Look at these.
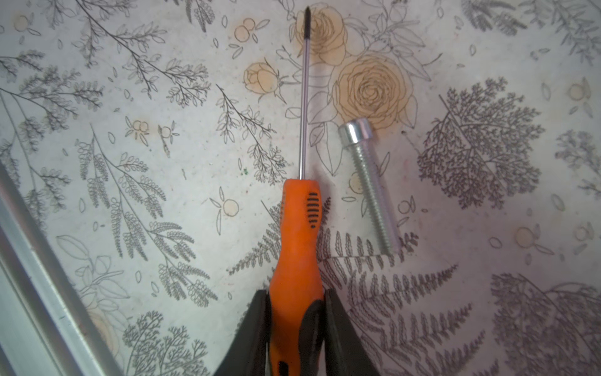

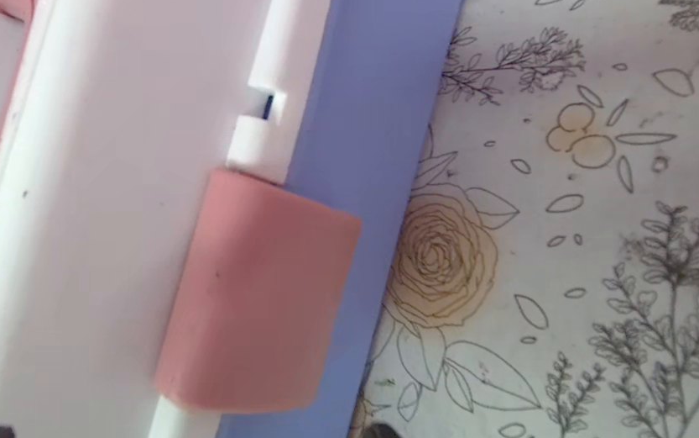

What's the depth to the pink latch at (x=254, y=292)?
Depth: 13 centimetres.
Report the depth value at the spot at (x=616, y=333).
About 16 centimetres.
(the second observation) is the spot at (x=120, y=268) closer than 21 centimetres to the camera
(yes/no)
yes
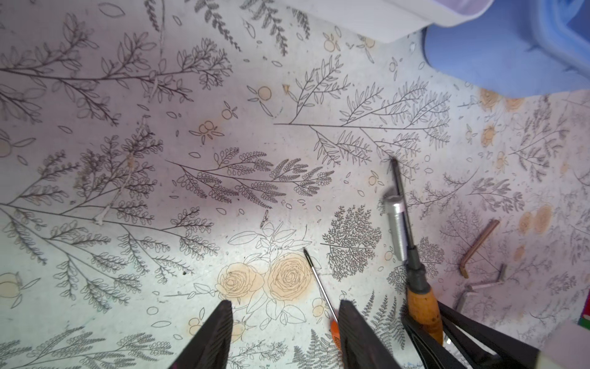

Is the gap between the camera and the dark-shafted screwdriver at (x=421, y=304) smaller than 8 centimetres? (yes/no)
no
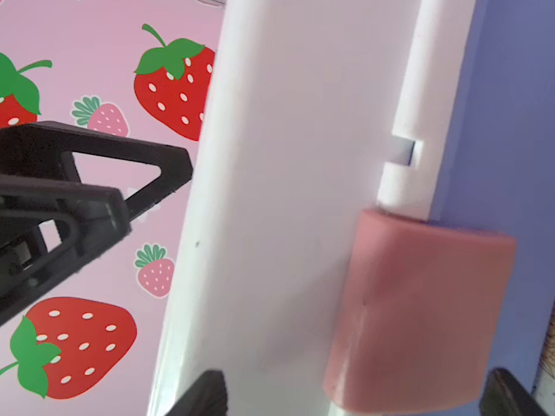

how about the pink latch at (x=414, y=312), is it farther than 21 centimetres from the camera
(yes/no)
no
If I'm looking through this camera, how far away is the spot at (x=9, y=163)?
About 20 centimetres from the camera.
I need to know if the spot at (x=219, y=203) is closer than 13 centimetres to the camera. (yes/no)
yes
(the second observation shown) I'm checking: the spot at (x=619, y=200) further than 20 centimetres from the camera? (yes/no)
no
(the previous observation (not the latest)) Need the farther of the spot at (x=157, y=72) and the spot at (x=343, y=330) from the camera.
Probably the spot at (x=157, y=72).
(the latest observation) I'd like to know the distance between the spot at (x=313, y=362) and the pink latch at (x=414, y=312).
Around 3 centimetres, point to point.
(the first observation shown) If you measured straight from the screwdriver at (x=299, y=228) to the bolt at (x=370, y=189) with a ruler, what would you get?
4 centimetres or so.
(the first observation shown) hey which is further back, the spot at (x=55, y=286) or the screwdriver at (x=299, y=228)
That would be the spot at (x=55, y=286).
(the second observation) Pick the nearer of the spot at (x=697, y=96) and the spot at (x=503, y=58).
Going with the spot at (x=697, y=96).
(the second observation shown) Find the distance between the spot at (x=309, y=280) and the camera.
Looks like 14 centimetres.
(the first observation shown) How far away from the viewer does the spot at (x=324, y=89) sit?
Around 11 centimetres.
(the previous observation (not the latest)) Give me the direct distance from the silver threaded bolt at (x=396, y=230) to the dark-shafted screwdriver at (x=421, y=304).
It's about 7 centimetres.
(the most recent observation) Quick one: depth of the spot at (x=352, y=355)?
It's 10 centimetres away.
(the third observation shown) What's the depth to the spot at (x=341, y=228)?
17 centimetres, roughly.
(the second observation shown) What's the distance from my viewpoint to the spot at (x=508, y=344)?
I'd estimate 17 centimetres.
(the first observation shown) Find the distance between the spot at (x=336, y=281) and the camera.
Its depth is about 10 centimetres.
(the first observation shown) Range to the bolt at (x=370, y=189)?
11 centimetres.
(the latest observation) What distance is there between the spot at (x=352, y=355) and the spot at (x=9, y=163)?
roughly 17 centimetres
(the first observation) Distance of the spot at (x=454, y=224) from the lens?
The spot at (x=454, y=224) sits about 10 centimetres away.
